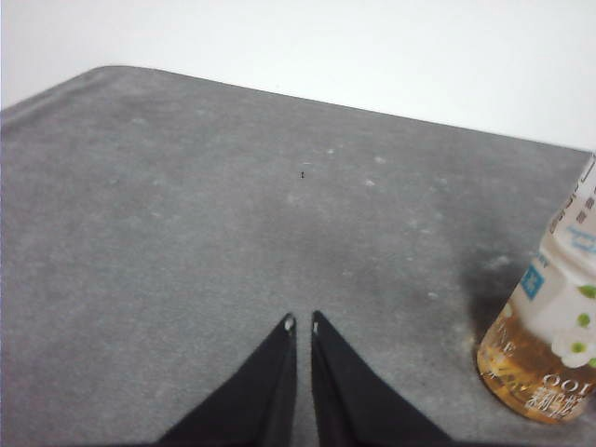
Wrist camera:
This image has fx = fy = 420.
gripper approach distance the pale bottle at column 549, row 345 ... 7.6 centimetres
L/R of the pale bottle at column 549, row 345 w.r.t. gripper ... right
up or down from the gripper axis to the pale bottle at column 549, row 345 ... down
